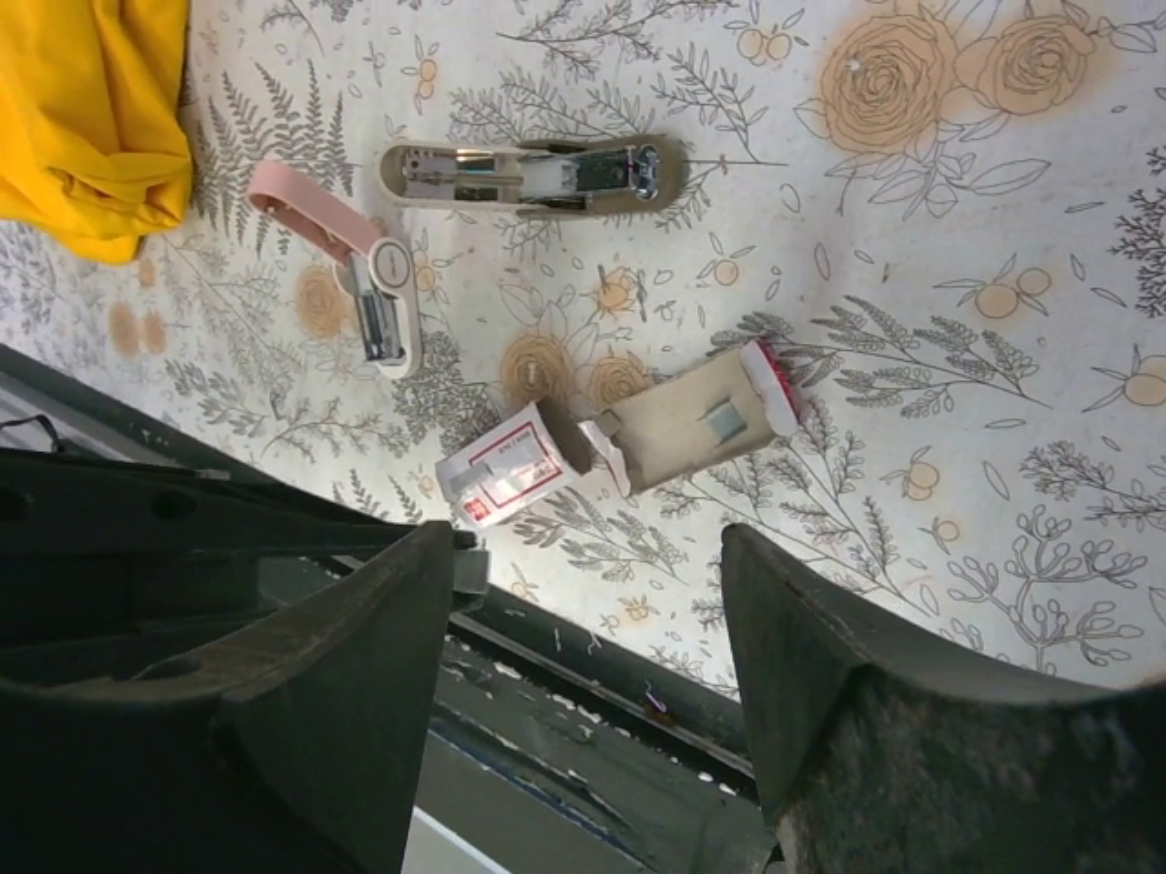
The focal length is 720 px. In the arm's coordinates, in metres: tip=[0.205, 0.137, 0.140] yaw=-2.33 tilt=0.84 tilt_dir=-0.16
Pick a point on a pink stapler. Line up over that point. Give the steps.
Pink stapler: pixel (370, 263)
Going straight down, the gripper lands at: (778, 435)
Gap right in the image ≈ -0.185 m
Gap up in the image ≈ 0.063 m
Image right, in the arm's axes = (cos(yaw), sin(yaw)) = (cos(-2.33), sin(-2.33)) = (-0.688, -0.725)
Image up, in the arm's axes = (-sin(yaw), cos(yaw)) = (0.725, -0.688)
Move = gap right · image right + gap up · image up = -0.185 · (-0.688, -0.725) + 0.063 · (0.725, -0.688) = (0.173, 0.091) m
Target = tip + move = (0.205, 0.137) + (0.173, 0.091) = (0.378, 0.228) m
Length of the move = √(0.173² + 0.091²) = 0.195 m
Lined up before moving (within 0.02 m)? 0.195 ≥ 0.02, so no
